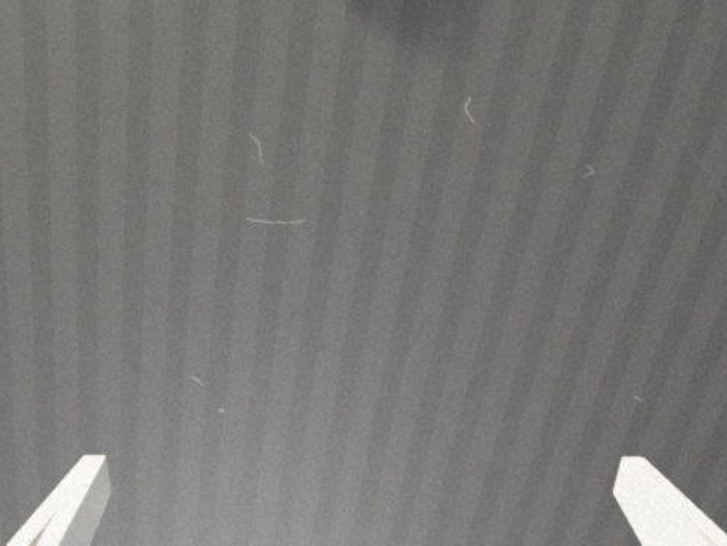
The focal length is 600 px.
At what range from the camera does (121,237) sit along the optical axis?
172 mm

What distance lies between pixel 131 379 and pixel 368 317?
0.08 metres

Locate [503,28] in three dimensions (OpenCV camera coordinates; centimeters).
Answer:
(3.6, -6.3, 15.7)

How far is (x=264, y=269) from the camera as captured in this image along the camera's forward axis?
178 millimetres

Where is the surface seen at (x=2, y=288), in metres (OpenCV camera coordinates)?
(-0.110, 0.005, 0.177)

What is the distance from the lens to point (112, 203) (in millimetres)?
169

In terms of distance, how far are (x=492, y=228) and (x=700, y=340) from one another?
7.7cm

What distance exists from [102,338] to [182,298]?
3.0cm

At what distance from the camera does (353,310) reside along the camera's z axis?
18.4 centimetres

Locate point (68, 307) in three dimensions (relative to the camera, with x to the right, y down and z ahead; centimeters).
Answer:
(-9.1, 1.1, 18.0)

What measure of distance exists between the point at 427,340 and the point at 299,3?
0.339 ft

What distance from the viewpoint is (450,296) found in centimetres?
18.3

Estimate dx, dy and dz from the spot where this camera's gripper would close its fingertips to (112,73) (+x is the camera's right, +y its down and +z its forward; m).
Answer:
(-0.067, -0.094, 0.033)

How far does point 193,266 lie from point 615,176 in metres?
0.12

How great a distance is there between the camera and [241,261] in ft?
0.58

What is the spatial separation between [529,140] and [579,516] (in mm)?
134

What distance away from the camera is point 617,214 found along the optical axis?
0.578 feet

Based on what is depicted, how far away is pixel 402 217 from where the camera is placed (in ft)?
0.57

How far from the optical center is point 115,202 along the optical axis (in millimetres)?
169
